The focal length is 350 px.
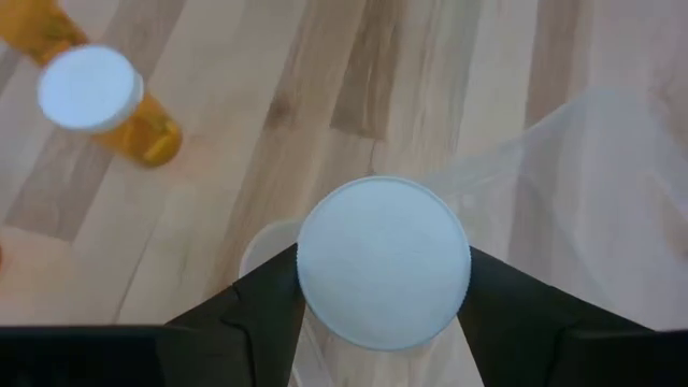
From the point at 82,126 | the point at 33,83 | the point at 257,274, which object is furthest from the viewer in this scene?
the point at 33,83

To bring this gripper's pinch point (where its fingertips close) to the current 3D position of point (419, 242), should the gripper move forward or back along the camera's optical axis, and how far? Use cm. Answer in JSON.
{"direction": "back", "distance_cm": 2.0}

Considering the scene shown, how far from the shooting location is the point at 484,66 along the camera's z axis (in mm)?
256

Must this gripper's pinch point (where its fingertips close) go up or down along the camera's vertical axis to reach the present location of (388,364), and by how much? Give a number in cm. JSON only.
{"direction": "down", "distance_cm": 8.0}

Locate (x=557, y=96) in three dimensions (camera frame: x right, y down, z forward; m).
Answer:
(0.154, -0.072, 0.252)

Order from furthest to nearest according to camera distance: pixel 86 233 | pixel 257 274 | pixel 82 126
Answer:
1. pixel 86 233
2. pixel 82 126
3. pixel 257 274

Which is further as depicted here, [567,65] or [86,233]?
[567,65]

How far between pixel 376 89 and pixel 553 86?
0.426ft

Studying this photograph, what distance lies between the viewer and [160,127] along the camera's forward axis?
0.210 metres

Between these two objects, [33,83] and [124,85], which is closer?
[124,85]

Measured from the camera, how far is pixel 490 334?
7.9 cm

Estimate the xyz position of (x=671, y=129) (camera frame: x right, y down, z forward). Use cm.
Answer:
(23.3, -4.7, 24.7)

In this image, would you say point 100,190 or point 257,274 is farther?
point 100,190

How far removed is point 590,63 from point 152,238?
0.332m

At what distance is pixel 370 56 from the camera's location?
0.254 meters

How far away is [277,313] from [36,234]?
0.224 meters

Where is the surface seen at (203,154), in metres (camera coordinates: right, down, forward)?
(-0.094, -0.027, 0.231)

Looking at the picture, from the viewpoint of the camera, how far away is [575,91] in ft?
0.829

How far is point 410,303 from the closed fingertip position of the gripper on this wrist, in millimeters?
26

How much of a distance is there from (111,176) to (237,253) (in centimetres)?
9.8

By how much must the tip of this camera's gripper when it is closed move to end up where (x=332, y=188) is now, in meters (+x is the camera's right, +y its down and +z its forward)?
(-0.019, -0.023, 0.118)

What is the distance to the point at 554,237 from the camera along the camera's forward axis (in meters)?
0.224

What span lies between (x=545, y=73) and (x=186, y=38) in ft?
0.870

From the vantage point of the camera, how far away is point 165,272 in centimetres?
21.0

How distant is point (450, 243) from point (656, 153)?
0.248m

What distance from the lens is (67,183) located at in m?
0.222

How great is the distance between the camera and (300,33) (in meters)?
0.258
